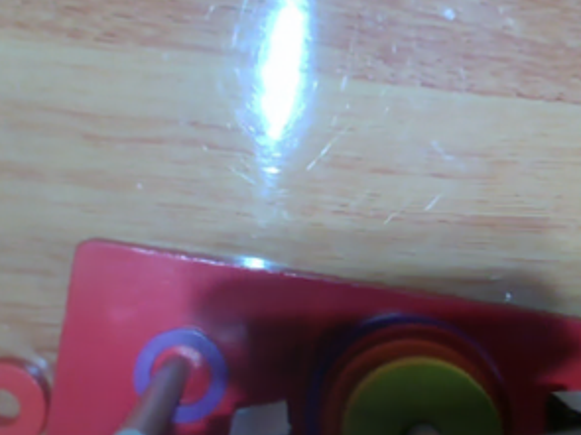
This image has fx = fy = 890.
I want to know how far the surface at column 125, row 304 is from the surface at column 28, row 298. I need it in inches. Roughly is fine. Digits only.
1
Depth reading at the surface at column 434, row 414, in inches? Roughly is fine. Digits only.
8
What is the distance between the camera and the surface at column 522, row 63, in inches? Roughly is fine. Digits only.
9
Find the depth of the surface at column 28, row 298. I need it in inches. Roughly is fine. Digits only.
9
